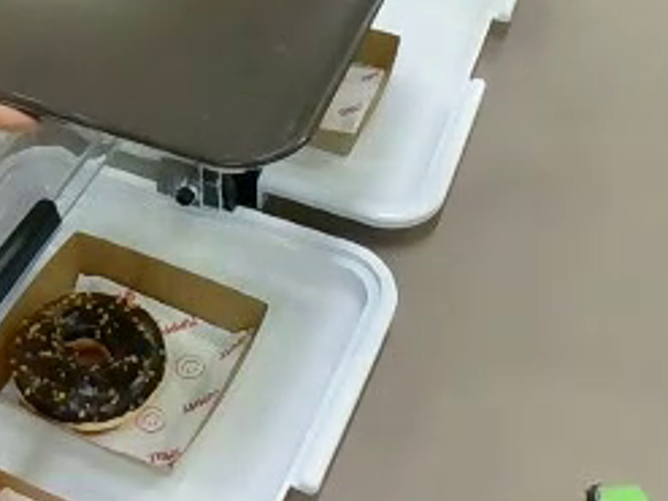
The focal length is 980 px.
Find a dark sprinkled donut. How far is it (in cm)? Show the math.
Pixel: (87, 358)
Endpoints: (12, 361), (163, 361)
Size in the image = 163 - 12 = 151 px
True size ≈ 9.1 cm
Depth = focal length * true size / size in the image = 980 * 9.1 / 151 = 59.1 cm
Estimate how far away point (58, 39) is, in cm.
49.0
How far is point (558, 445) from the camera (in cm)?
57.6
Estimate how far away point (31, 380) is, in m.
0.57
